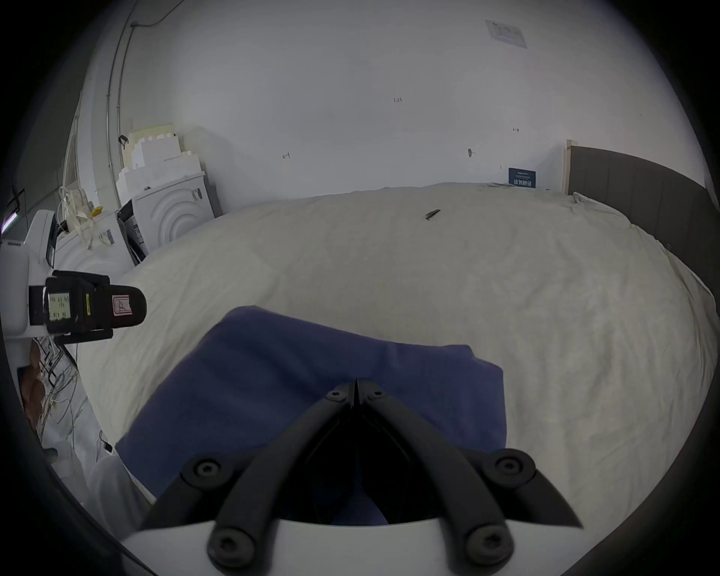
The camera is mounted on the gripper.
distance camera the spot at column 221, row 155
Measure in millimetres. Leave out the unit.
1040
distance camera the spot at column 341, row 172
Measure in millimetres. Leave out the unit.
1023
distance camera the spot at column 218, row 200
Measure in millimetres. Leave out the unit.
1239
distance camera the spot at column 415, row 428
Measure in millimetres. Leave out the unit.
62
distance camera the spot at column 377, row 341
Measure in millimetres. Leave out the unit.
156
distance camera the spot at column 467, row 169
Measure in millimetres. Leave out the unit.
882
